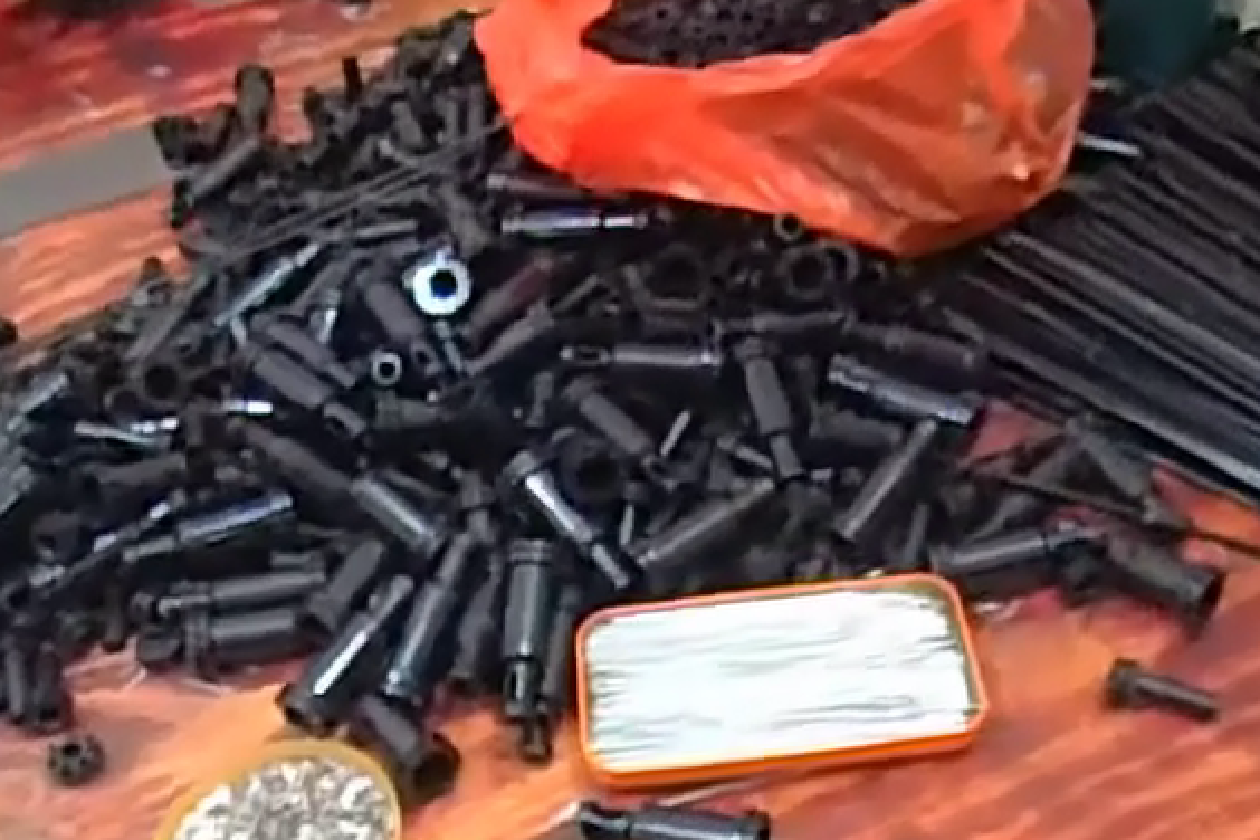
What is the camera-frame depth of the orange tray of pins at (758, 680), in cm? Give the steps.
Edges: (575, 706), (979, 657)
Physical span across the line of sight ≈ 15.1 cm
Span in pixels = √((979 - 575)² + (706 - 657)²) = 407 px
Focal length ≈ 1590 px
Depth = focal length · physical span / span in pixels = 1590 · 15.1 / 407 = 59.0 cm
